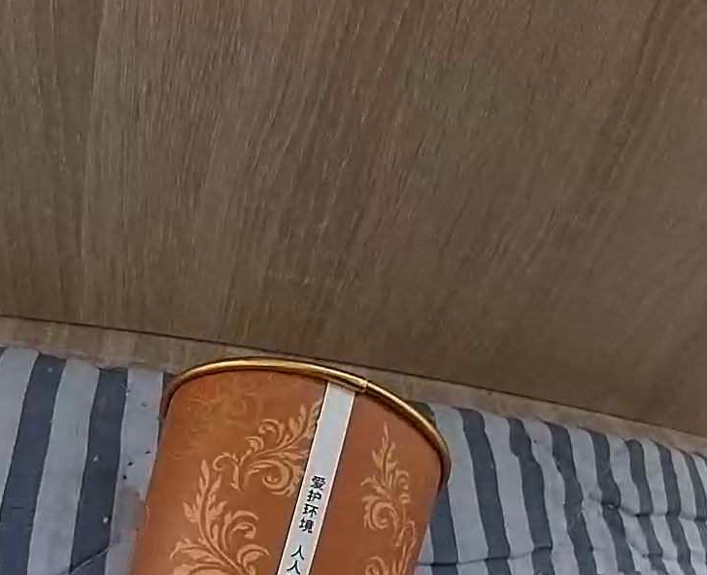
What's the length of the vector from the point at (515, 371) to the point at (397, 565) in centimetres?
The point at (397, 565) lies at a distance from the point at (515, 371) of about 22.9 centimeters.
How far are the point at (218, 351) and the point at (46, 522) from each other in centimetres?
The point at (218, 351) and the point at (46, 522) sit about 13.1 centimeters from each other.
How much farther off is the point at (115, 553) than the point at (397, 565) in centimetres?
From the camera, the point at (115, 553) is more distant than the point at (397, 565) by 6.7 centimeters.
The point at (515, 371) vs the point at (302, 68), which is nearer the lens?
The point at (515, 371) and the point at (302, 68) differ in depth, and the closer of them is the point at (302, 68).
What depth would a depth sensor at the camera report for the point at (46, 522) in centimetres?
Relative to the camera, the point at (46, 522) sits at a depth of 17.6 centimeters.
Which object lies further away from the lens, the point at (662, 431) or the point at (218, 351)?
Comparing the point at (662, 431) with the point at (218, 351), the object at greater depth is the point at (662, 431).
